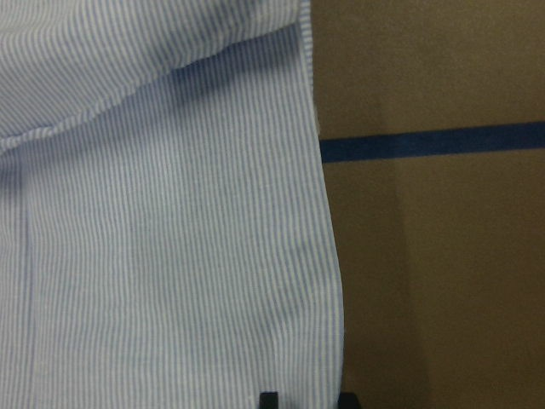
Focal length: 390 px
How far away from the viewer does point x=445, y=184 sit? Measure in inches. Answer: I'd say 6.1 in.
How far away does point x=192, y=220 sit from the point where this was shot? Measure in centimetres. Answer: The camera is 17.3 cm from point x=192, y=220.
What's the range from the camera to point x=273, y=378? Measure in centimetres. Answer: Its depth is about 15.9 cm.
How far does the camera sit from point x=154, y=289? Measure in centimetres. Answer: 17.6 cm.
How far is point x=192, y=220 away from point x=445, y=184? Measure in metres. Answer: Roughly 0.106 m in a straight line.
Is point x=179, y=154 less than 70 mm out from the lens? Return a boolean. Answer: False
